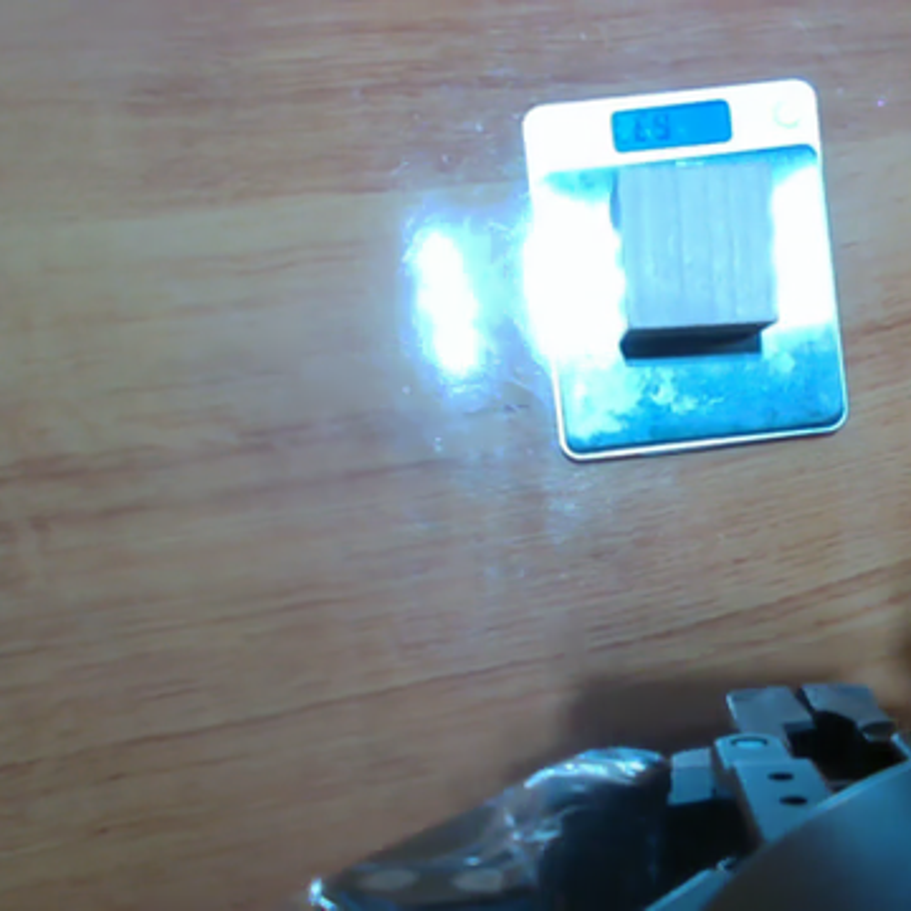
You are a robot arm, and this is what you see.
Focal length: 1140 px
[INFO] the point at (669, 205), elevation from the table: 3 inches
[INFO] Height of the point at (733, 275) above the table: 3 inches
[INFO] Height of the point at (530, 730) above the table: 0 inches
